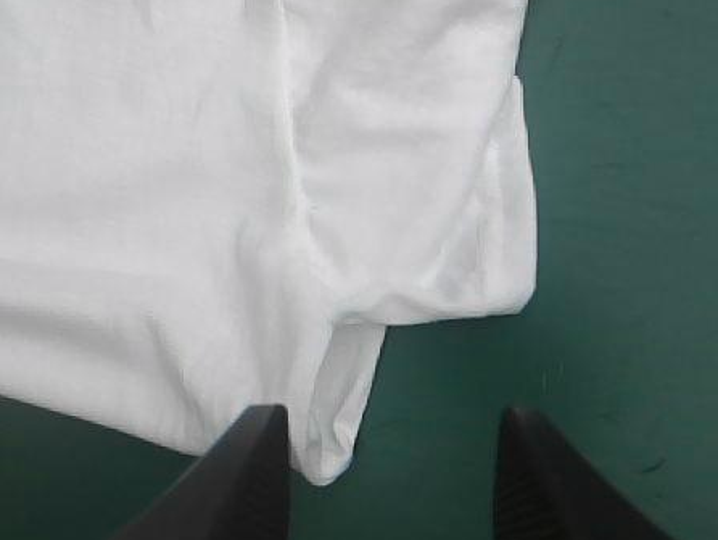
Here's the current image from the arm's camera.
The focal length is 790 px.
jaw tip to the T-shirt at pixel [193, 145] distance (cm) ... 19.5
